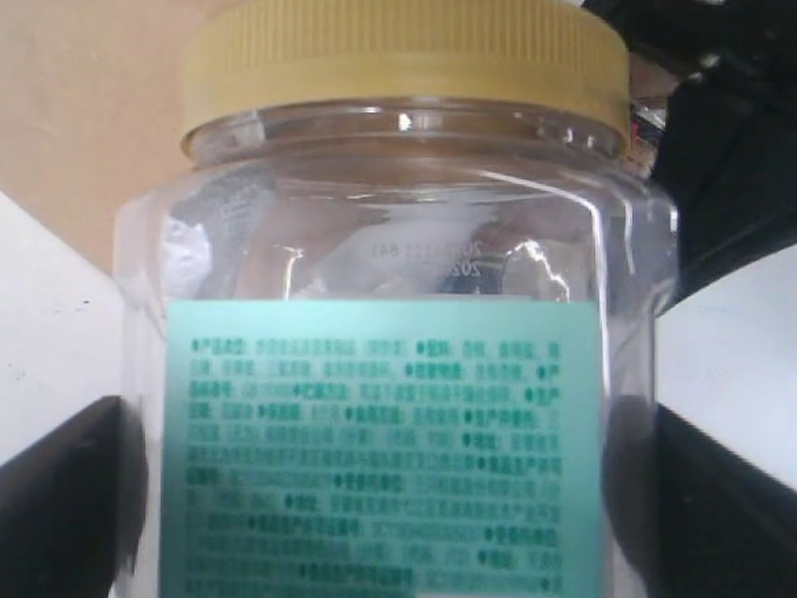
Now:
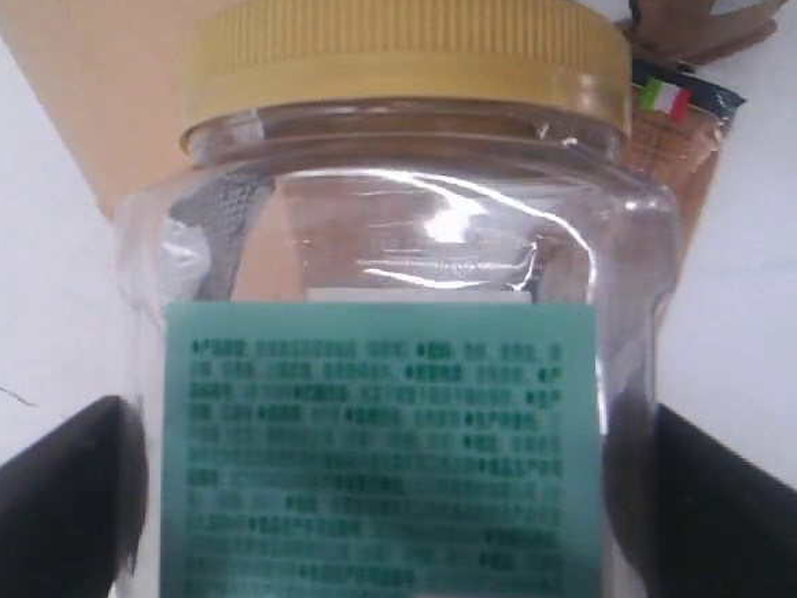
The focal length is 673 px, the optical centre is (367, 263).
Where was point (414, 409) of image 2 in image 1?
moved
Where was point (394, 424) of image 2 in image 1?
moved
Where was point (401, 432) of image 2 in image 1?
moved
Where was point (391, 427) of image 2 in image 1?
moved
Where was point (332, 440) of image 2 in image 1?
moved
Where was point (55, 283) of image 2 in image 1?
out of view
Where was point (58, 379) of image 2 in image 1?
out of view
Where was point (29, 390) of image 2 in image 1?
out of view
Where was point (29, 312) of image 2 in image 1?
out of view
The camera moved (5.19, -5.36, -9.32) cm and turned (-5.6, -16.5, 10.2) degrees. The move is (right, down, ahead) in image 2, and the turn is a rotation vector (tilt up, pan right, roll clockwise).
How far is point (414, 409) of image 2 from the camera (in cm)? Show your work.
Match in image 1: it moved, so can't triangulate
Depth: about 6.3 cm
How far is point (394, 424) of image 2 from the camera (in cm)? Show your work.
Match in image 1: it moved, so can't triangulate
Depth: about 6.2 cm
